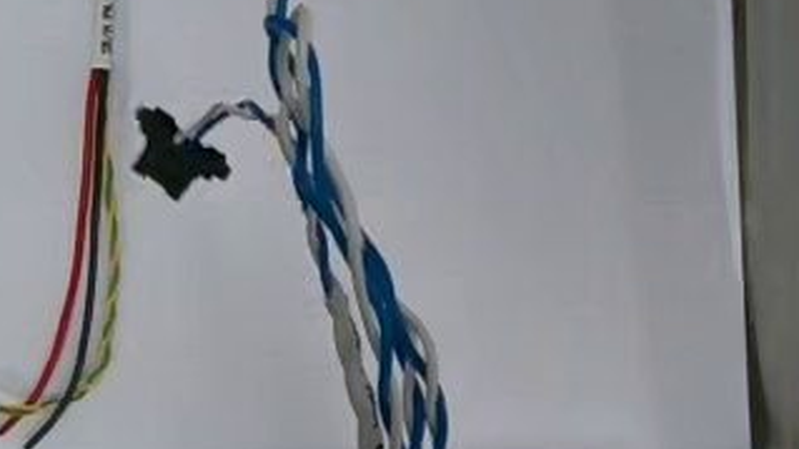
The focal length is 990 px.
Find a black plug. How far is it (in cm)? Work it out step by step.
Position in the image: (171, 159)
Edges: (157, 182), (193, 130)
Span in the image = sqrt((193 - 157)**2 + (182 - 130)**2) = 63 px
Physical span ~ 1.5 cm
Depth = focal length * physical span / span in the image = 990 * 1.5 / 63 = 23.6 cm
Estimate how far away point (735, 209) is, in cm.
22.6
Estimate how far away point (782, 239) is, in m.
0.215
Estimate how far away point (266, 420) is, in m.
0.246
